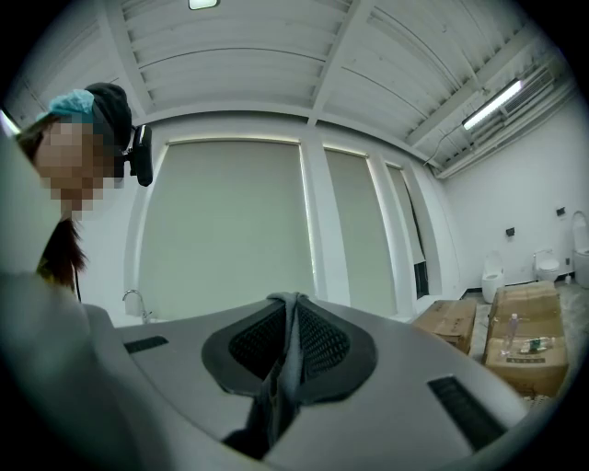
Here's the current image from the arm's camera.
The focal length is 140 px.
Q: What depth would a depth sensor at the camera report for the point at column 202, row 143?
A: 1.21 metres
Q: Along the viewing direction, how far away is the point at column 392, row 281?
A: 1.34 metres
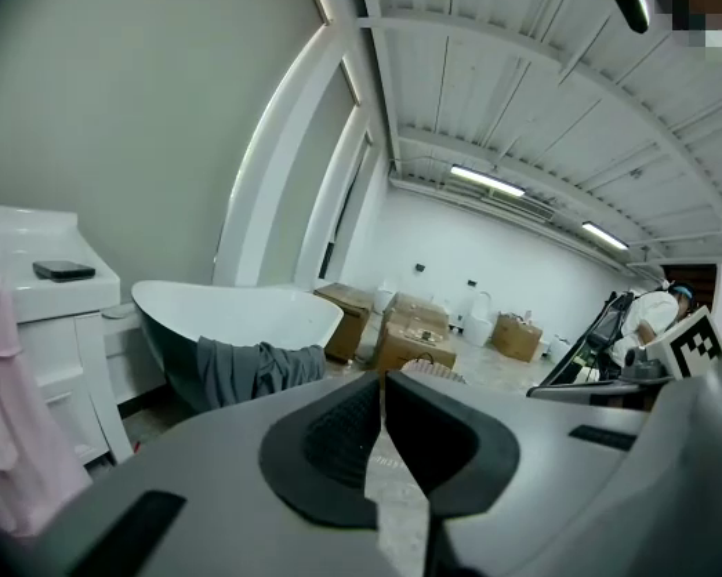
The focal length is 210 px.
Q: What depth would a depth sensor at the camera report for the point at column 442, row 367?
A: 1.26 metres
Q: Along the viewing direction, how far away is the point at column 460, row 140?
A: 2.23 metres
